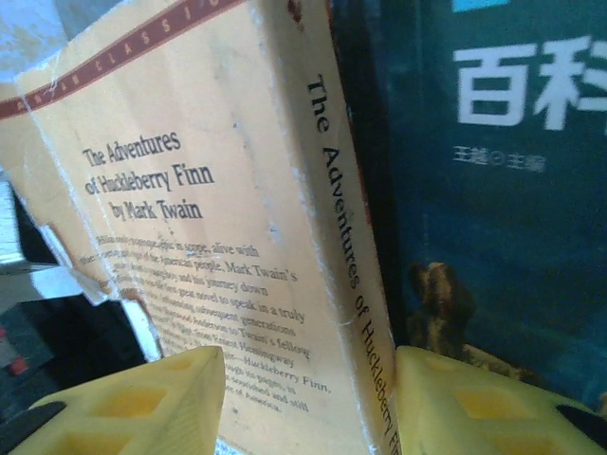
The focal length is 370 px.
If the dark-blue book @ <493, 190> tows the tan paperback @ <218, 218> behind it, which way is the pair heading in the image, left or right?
Right.
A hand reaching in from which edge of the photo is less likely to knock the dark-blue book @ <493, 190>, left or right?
Left.
